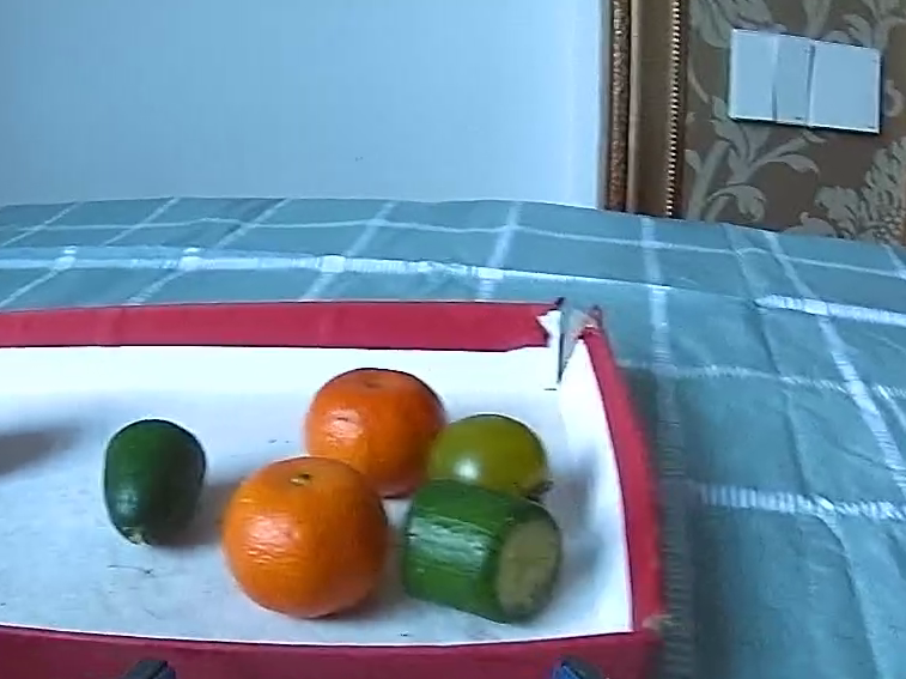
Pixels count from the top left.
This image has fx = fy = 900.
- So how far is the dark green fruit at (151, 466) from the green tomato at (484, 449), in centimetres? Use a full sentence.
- The actual distance between the dark green fruit at (151, 466) and the green tomato at (484, 449) is close to 9.4 centimetres.
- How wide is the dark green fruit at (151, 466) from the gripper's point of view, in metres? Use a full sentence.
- The estimated width of the dark green fruit at (151, 466) is 0.029 metres.
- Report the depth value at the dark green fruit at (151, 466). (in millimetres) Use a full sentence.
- The dark green fruit at (151, 466) is at a depth of 250 millimetres.
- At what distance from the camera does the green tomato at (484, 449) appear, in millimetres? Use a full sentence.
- The green tomato at (484, 449) sits 246 millimetres from the camera.
